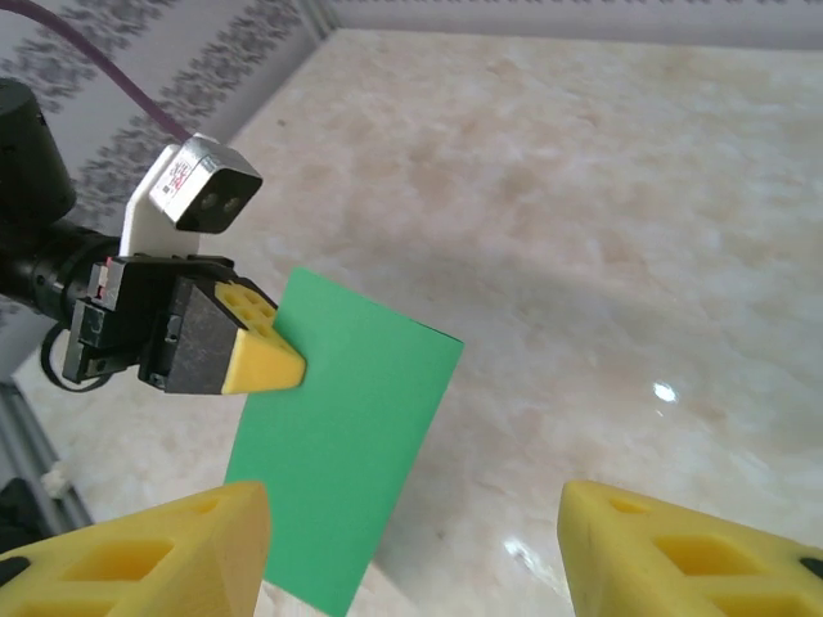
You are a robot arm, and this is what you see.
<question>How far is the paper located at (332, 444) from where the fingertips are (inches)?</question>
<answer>6.2</answer>
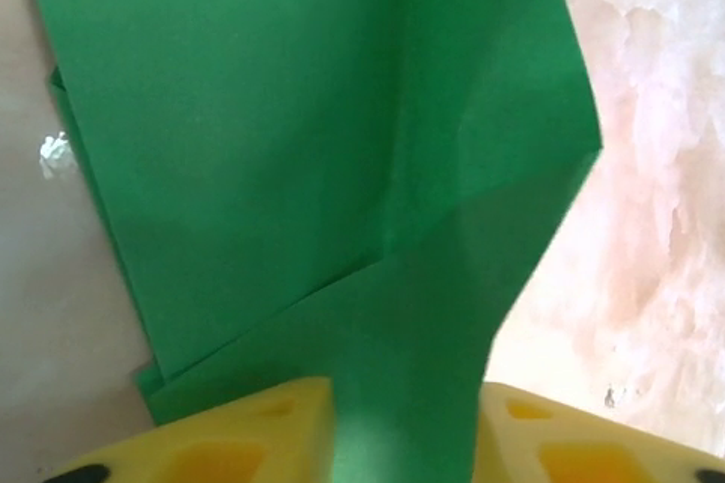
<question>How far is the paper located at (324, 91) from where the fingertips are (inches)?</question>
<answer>2.1</answer>
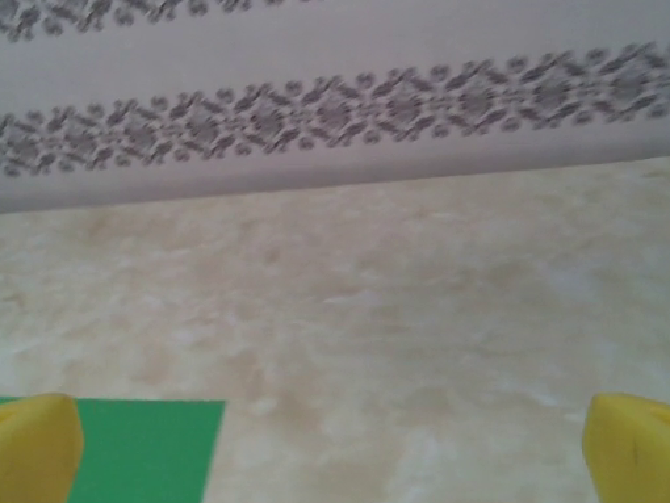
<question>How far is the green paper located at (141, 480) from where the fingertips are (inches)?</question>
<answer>10.6</answer>
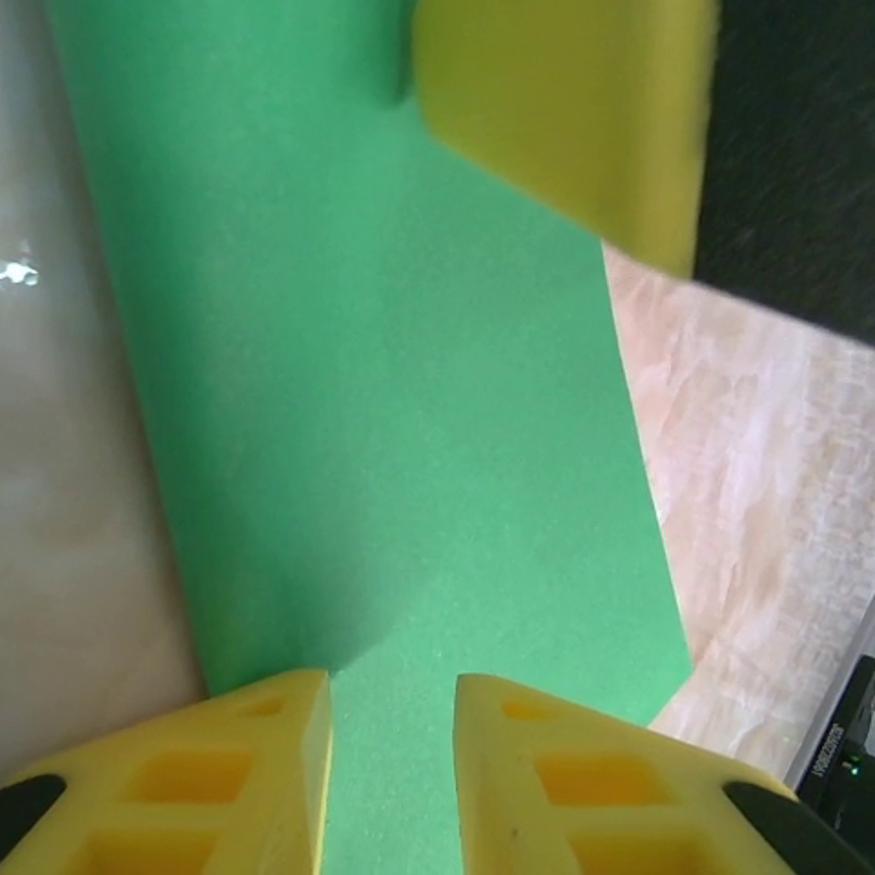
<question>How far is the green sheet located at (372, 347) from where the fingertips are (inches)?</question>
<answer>1.8</answer>
